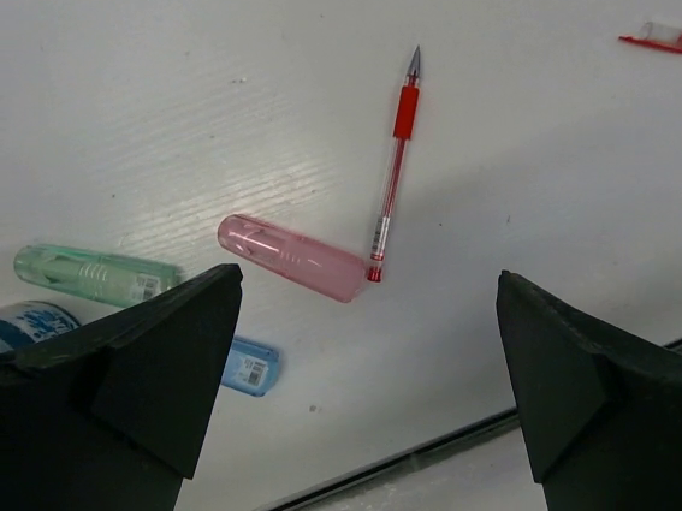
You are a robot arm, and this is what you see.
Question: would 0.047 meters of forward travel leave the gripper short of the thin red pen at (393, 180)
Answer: yes

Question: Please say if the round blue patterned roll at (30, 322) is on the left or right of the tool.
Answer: left

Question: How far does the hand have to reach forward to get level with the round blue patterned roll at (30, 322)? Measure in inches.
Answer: 1.1 inches

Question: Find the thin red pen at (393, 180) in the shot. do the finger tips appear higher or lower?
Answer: lower

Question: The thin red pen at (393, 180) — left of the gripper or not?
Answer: no

